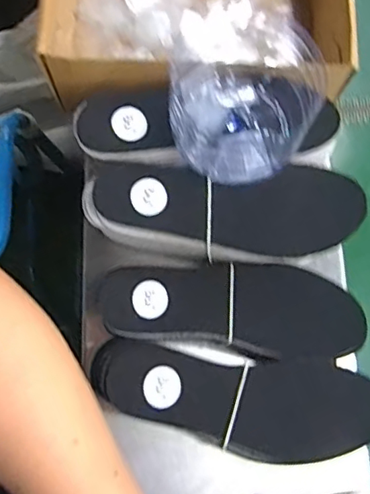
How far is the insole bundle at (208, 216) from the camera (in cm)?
43.9
